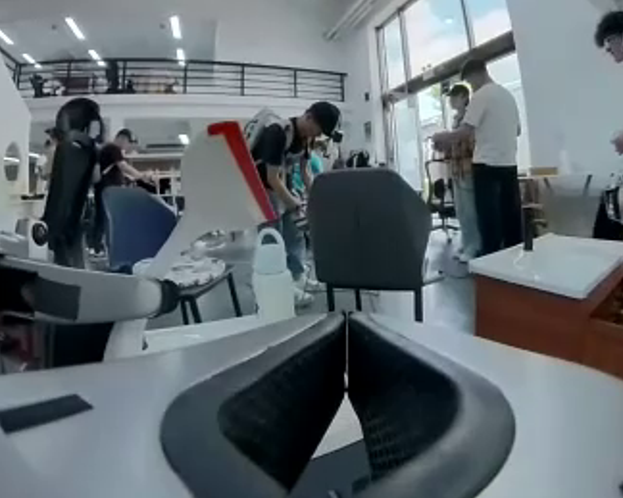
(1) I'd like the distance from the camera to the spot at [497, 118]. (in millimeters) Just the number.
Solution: 1635
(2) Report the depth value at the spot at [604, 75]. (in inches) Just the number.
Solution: 63.7
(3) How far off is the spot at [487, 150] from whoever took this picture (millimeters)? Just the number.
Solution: 1745
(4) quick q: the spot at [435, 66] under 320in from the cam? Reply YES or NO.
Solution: YES
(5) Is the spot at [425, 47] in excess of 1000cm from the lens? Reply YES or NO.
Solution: NO
